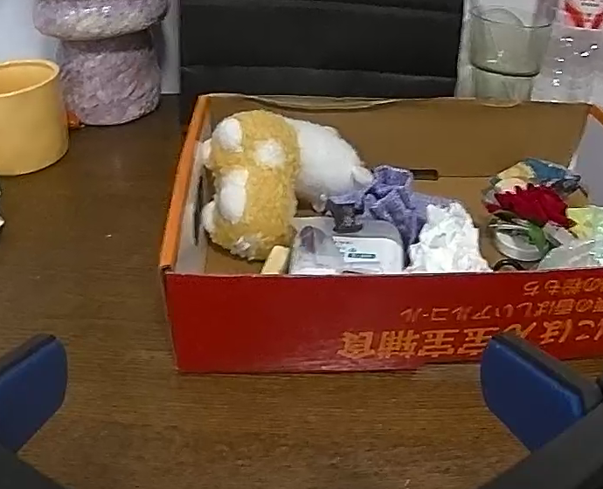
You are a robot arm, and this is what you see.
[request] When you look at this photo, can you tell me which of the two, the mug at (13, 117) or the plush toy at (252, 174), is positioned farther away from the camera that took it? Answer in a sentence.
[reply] Between the plush toy at (252, 174) and the mug at (13, 117), the one that lies farther from the camera is the mug.
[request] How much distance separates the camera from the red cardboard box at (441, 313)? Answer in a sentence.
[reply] Relative to the camera, the red cardboard box at (441, 313) sits at a depth of 32.9 centimeters.
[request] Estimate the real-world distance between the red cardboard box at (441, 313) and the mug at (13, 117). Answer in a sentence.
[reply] A string stretched from the red cardboard box at (441, 313) to the mug at (13, 117) would measure 38.2 centimeters.
